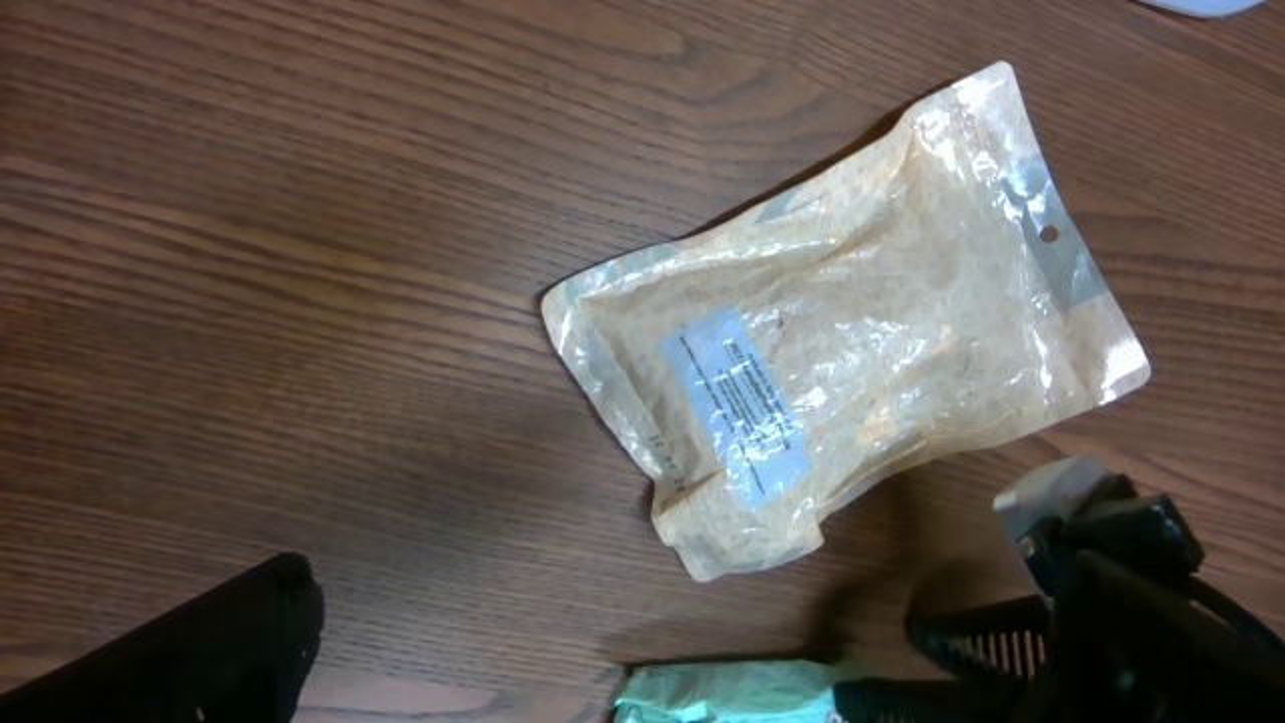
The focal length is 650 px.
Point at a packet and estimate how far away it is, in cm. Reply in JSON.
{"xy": [832, 342], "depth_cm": 26.2}
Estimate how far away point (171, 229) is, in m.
0.234
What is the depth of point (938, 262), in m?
0.274
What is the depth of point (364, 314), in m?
0.250
